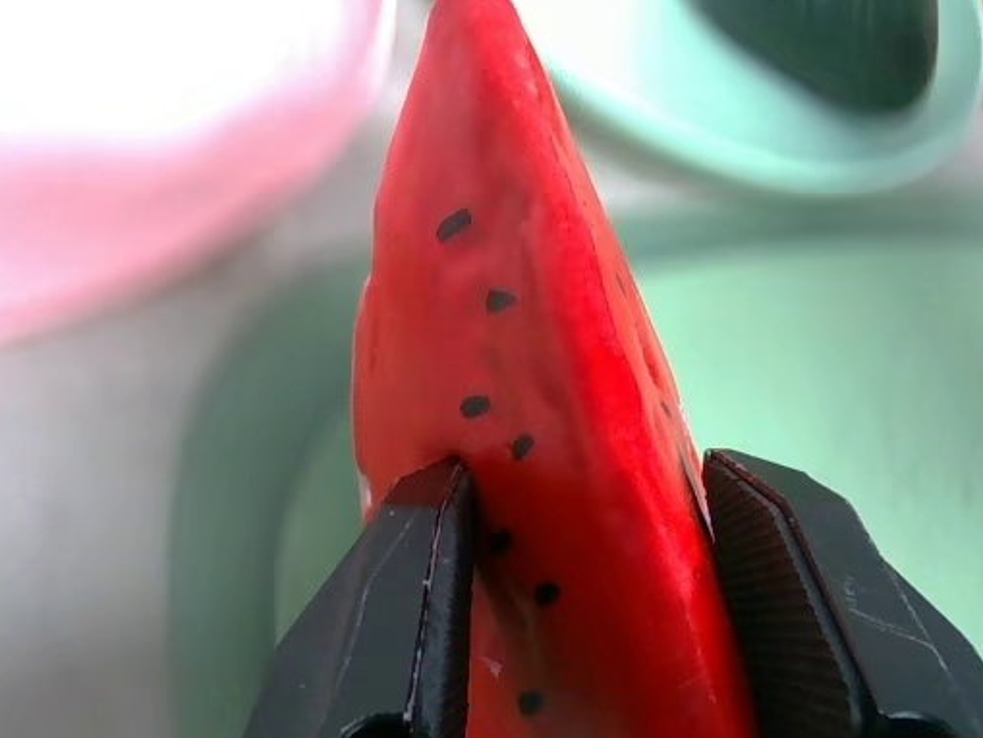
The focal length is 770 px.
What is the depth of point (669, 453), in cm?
7.7
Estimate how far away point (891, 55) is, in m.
0.209
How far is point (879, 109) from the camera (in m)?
0.223
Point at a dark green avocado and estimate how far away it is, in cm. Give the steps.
Location: (841, 18)
Endpoints: (723, 29), (937, 29)
Size in the image = 937 − 723 = 214 px
Actual size ≈ 5.9 cm
Depth = focal length × actual size / size in the image = 770 × 5.9 / 214 = 21.2 cm
